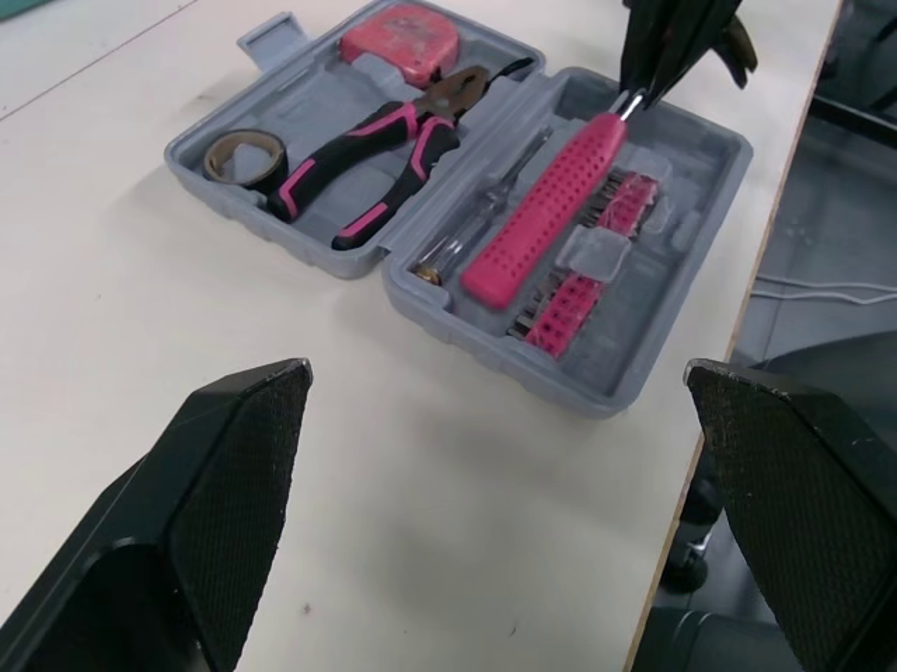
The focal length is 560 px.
**Question:** Say the depth of the tape roll.
**Answer:** 28.4 cm from the camera.

**Question:** How wide is the tape roll where the fingers would close on it?
**Answer:** About 4.1 cm.

**Question:** Checking: how far is the open tool case from the tape roll?
**Answer:** Roughly 7.9 cm in a straight line.

**Question:** Tell me the distance between the camera and the hammer.
**Answer:** The depth is 26.0 cm.

**Question:** Can you tell how far the open tool case is from the camera?
**Answer:** Close to 30.7 cm.

